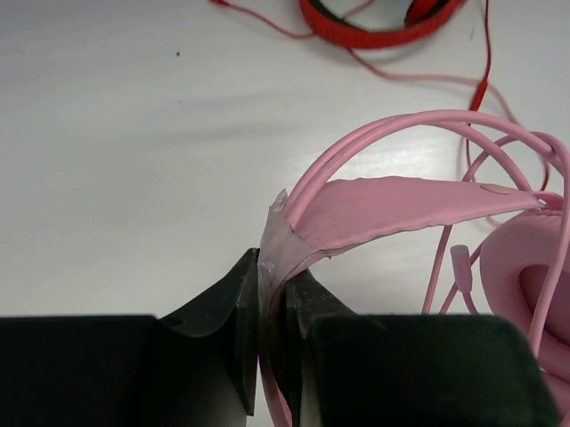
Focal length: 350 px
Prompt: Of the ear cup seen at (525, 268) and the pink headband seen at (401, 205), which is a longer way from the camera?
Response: the ear cup

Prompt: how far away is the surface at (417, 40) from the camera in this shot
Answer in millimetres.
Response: Roughly 372mm from the viewpoint.

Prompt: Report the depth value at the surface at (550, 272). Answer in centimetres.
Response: The depth is 16.9cm.

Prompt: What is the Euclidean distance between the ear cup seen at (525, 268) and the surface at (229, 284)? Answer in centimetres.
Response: Close to 17.1cm.

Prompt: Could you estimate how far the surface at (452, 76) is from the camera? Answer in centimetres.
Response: Roughly 39.8cm.

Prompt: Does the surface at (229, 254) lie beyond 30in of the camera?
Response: No.

